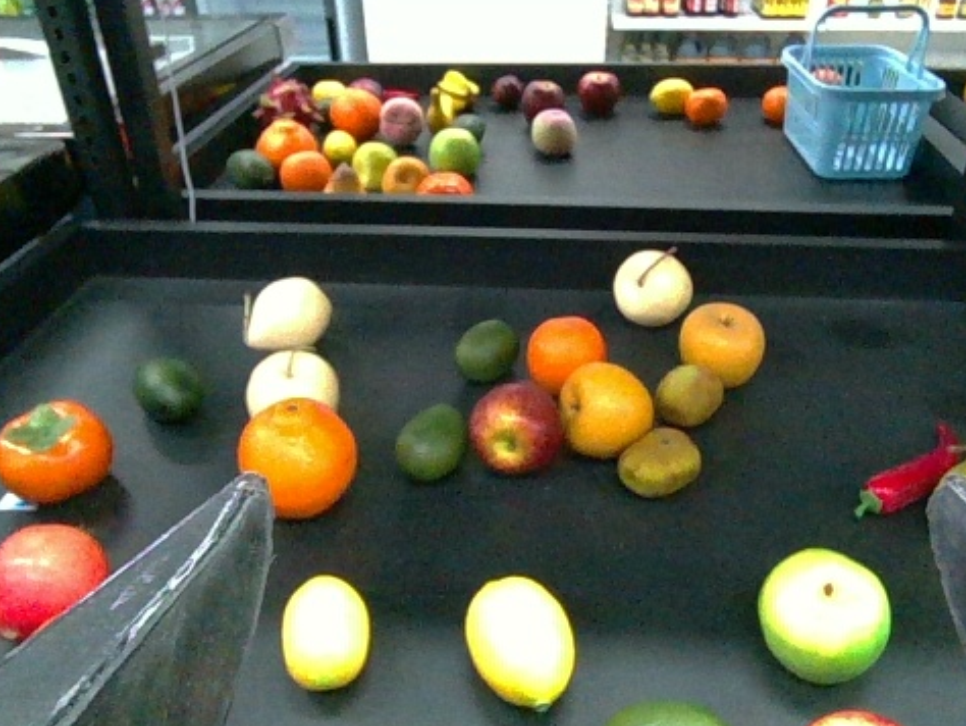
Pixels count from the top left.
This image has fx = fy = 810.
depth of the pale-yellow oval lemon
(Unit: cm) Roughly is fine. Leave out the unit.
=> 52
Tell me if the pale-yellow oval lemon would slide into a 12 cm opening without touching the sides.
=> yes
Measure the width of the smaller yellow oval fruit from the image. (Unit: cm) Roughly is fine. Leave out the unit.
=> 6
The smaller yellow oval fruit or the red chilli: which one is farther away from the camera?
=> red chilli
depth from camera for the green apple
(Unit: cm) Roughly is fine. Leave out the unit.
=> 52
